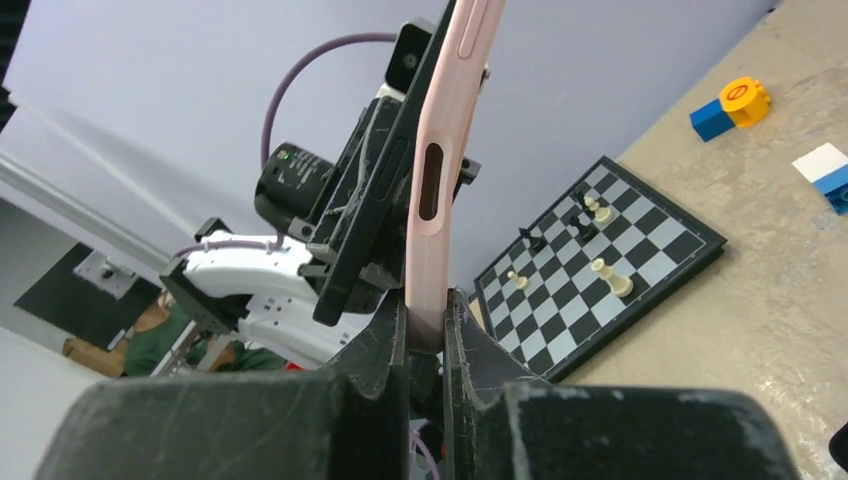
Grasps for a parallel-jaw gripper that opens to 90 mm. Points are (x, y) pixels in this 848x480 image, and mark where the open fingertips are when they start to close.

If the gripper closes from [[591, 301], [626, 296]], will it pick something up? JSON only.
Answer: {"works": false, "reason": "misses"}

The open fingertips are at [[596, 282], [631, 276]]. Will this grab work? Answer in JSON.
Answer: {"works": true}

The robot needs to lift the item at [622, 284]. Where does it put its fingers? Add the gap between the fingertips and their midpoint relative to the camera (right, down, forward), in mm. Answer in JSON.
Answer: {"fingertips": [[603, 290], [625, 268]], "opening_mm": 35, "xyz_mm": [209, 39, 496]}

